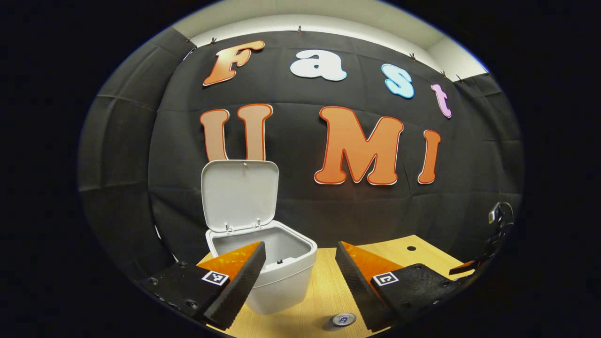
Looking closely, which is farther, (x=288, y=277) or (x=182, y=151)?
(x=182, y=151)

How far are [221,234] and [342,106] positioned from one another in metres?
0.62

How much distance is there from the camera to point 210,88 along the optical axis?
1.613ft

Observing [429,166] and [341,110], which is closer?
[341,110]

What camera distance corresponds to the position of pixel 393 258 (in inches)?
19.32

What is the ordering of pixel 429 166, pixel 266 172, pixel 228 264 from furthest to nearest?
pixel 429 166 > pixel 266 172 > pixel 228 264

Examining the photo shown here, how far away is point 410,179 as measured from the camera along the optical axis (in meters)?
0.58

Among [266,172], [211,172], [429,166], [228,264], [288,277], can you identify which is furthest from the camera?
[429,166]

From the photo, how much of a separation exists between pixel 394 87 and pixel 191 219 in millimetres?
1225

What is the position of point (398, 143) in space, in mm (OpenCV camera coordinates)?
(422, -140, 541)

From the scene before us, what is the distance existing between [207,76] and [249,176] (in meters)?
0.65

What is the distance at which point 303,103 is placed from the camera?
50.9cm

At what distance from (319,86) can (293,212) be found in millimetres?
589

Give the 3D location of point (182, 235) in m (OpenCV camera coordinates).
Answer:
(-0.618, 0.374, 0.532)

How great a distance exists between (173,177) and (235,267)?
66.6 centimetres

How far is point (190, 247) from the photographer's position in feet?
1.82

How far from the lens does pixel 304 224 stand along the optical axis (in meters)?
0.59

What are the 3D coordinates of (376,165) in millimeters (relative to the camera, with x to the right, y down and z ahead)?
(303, -31, 550)

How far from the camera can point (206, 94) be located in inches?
19.44

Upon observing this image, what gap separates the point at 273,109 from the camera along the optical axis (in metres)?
0.50

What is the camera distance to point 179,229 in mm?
523

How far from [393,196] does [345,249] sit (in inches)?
23.84

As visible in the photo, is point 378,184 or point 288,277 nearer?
point 288,277
